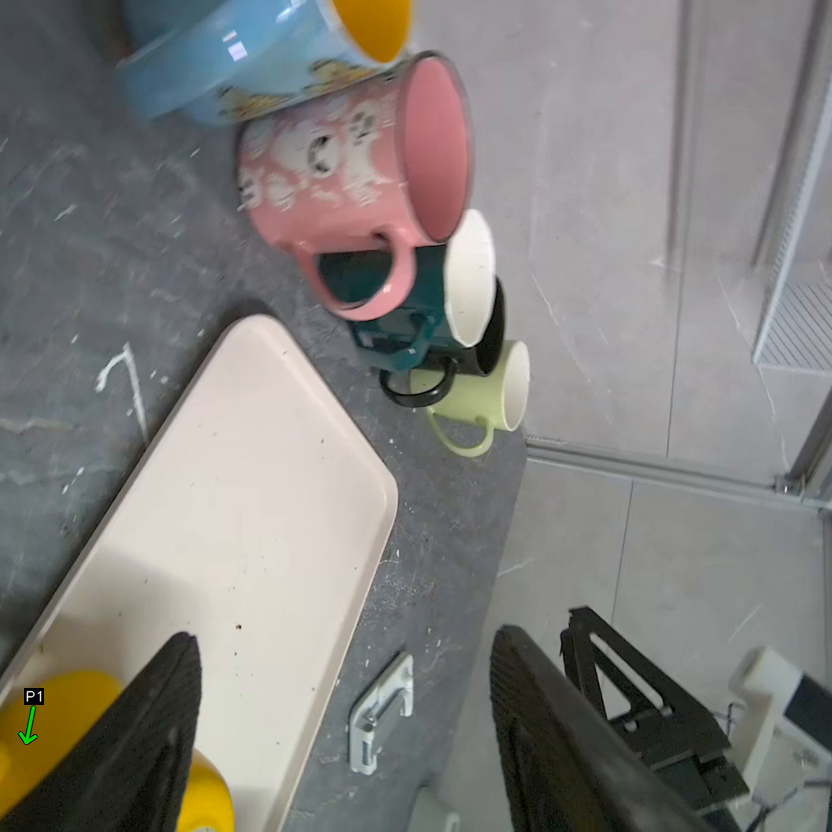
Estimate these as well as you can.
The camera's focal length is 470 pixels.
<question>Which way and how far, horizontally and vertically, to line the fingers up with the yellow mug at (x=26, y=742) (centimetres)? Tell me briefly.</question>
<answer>Go 12.9 cm left and 11.5 cm down.</answer>
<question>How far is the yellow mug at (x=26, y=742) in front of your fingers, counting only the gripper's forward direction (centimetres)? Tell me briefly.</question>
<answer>About 5.0 cm, forward only.</answer>
